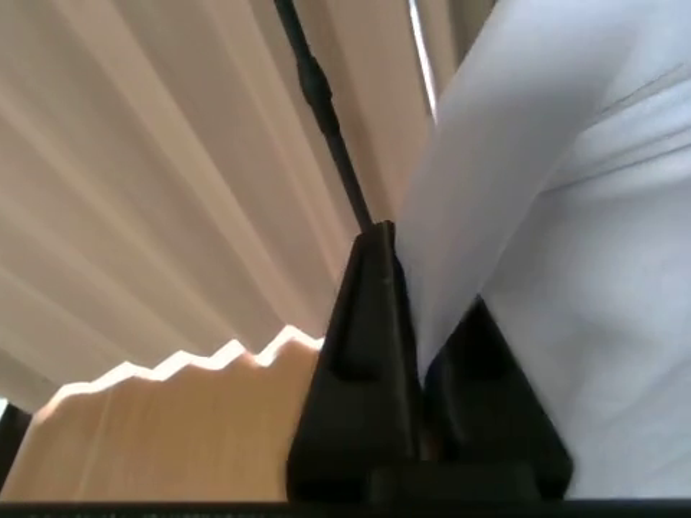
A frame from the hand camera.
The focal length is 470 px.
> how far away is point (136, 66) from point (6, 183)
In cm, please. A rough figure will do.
36
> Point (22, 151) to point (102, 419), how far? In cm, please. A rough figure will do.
93
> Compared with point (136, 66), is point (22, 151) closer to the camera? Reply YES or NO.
NO
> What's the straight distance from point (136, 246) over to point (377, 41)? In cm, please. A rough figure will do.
63
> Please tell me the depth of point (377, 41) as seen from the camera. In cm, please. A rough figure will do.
69
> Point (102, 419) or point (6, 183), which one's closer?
point (6, 183)
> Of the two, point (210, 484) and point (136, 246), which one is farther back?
point (210, 484)
